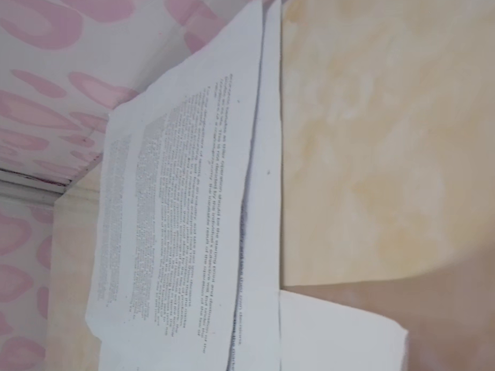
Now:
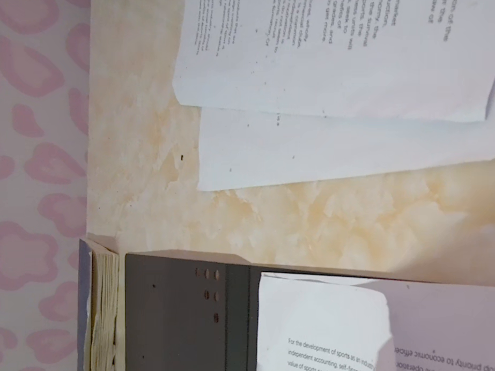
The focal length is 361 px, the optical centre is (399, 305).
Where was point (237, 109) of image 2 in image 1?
[118, 351]
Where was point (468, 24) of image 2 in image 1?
[214, 346]
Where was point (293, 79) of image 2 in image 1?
[142, 344]
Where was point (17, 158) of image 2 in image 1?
out of view
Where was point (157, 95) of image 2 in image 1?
[81, 318]
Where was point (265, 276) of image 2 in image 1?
out of view
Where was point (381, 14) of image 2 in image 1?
[179, 317]
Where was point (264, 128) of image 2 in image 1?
out of view
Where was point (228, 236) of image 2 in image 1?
out of view
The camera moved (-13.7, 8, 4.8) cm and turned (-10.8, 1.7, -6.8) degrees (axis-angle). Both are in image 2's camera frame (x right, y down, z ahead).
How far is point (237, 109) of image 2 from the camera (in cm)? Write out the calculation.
Match in image 1: (118, 351)
Lens distortion: small, but non-square pixels can throw off triangulation
Depth: about 25.5 cm
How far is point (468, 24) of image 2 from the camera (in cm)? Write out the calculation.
Match in image 1: (214, 346)
Lens distortion: small, but non-square pixels can throw off triangulation
Depth: about 14.9 cm
